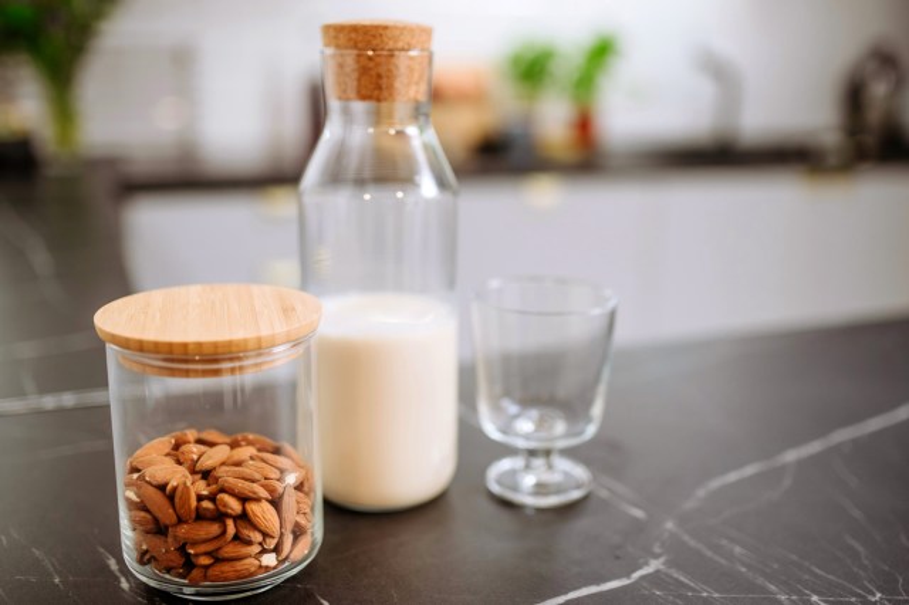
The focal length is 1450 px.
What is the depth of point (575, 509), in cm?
81.9
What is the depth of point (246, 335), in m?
0.69
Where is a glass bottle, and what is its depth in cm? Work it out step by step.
Pixel: (381, 273)
Opposite edges: (372, 22), (389, 507)
Size in the image = √((389 − 372)² + (507 − 22)²) = 485 px
Actual size ≈ 27.2 cm
Distance from the camera = focal length × actual size ÷ size in the image = 1450 × 27.2 ÷ 485 = 81.3 cm
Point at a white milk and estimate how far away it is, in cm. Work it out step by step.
Pixel: (388, 399)
Opposite edges: (388, 294), (388, 507)
Size in the image = 507 − 294 = 213 px
Actual size ≈ 11.8 cm
Distance from the camera = focal length × actual size ÷ size in the image = 1450 × 11.8 ÷ 213 = 80.3 cm
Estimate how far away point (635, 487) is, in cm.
84.9
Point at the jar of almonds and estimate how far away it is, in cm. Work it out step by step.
Pixel: (215, 435)
Opposite edges: (206, 287), (223, 597)
Size in the image = √((223 − 206)² + (597 − 287)²) = 310 px
Actual size ≈ 15.2 cm
Distance from the camera = focal length × actual size ÷ size in the image = 1450 × 15.2 ÷ 310 = 71.1 cm
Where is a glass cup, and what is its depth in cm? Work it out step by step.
Pixel: (540, 382)
Opposite edges: (537, 507), (546, 277)
Size in the image = √((546 − 537)² + (507 − 277)²) = 230 px
Actual size ≈ 13.2 cm
Distance from the camera = focal length × actual size ÷ size in the image = 1450 × 13.2 ÷ 230 = 83.2 cm
